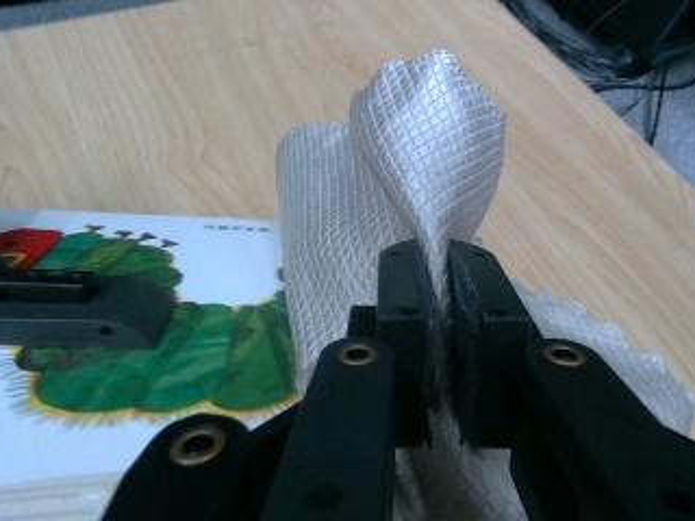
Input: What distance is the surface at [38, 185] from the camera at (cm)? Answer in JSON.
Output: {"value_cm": 33.4}
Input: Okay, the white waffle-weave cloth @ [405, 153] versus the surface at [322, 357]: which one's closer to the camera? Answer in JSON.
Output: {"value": "surface at [322, 357]"}
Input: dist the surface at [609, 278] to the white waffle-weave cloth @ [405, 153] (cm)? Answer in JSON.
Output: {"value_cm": 27.4}
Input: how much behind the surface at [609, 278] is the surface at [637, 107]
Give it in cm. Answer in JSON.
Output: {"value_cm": 103.3}
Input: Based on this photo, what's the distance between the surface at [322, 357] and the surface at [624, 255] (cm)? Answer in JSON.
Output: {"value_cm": 33.9}
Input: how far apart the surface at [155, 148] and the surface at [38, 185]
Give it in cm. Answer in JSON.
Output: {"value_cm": 7.9}
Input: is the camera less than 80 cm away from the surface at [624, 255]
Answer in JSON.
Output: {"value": true}
